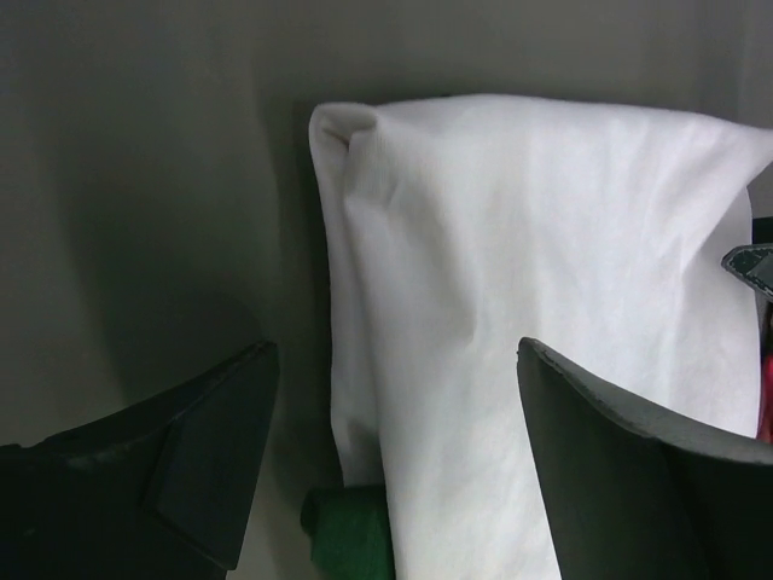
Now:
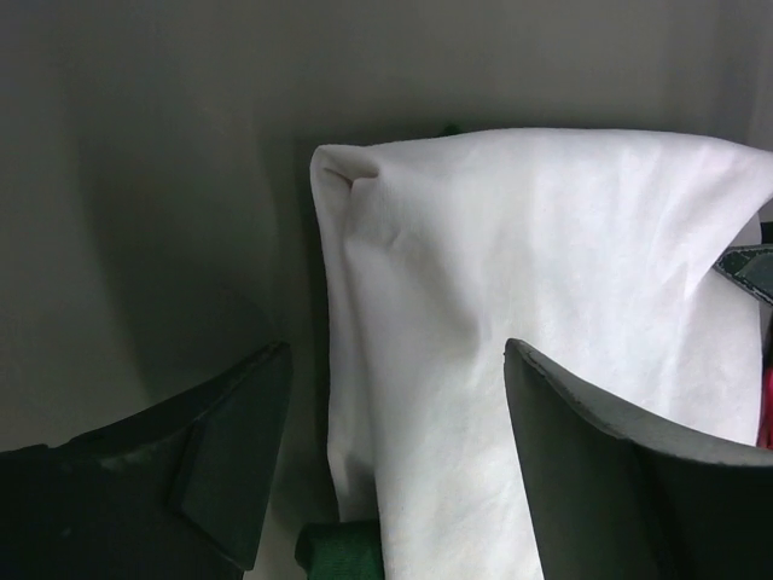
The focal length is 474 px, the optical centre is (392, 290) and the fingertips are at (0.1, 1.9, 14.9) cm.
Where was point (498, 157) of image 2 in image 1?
[491, 121]
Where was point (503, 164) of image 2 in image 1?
[496, 129]
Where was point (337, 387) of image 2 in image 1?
[338, 349]
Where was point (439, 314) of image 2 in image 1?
[436, 273]
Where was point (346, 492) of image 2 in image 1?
[349, 456]
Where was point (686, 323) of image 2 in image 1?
[683, 298]
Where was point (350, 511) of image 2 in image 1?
[354, 477]
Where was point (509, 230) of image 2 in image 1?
[504, 192]
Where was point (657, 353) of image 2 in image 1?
[656, 327]
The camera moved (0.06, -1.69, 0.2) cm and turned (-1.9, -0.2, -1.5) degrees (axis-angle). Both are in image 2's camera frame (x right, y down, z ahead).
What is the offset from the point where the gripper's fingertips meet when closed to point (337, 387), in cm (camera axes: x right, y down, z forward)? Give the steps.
In image 1: (338, 349)
Lens distortion: small
Without the rotation = (338, 349) rotated by (1.9, 0.2, 1.5) degrees = (339, 332)
Parallax in y = 332 - 387 = -55 px
Pixels from centre = 332 - 290 = 42 px
Depth = (focal length × move down - pixels from centre × move ahead) / parallax = (474 × (-1.69) - 42 × 0.2) / (-55) = (-801.06 - 8.4) / (-55) = -809.46 / (-55) = 14.7 cm
Right of the camera = (x - centre x) × depth / focal length = (337 - 392) × 14.7 / 474 = -1.7 cm
Down from the camera = (y - centre y) × depth / focal length = (387 - 290) × 14.7 / 474 = 3.0 cm
From the fingertips = (right, down, depth) - fingertips = (-1.7, 3.0, 14.7) - (0.1, 1.9, 14.9) = (-1.8, 1.1, -0.2) cm
Between the fingers? yes
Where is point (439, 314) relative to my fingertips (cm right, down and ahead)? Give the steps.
In image 1: (436, 273)
Lens distortion: small
Without the rotation = (436, 273) rotated by (1.9, 0.2, 1.5) degrees = (438, 258)
Parallax in y = 258 - 314 = -56 px
Pixels from centre = 258 - 290 = -32 px
Depth = (focal length × move down - pixels from centre × move ahead) / parallax = (474 × (-1.69) - (-32) × 0.2) / (-56) = (-801.06 - (-6.4)) / (-56) = -794.66 / (-56) = 14.2 cm
Right of the camera = (x - centre x) × depth / focal length = (439 - 392) × 14.2 / 474 = 1.4 cm
Down from the camera = (y - centre y) × depth / focal length = (314 - 290) × 14.2 / 474 = 0.7 cm
From the fingertips = (right, down, depth) - fingertips = (1.4, 0.7, 14.2) - (0.1, 1.9, 14.9) = (1.3, -1.2, -0.7) cm
Between the fingers? maybe
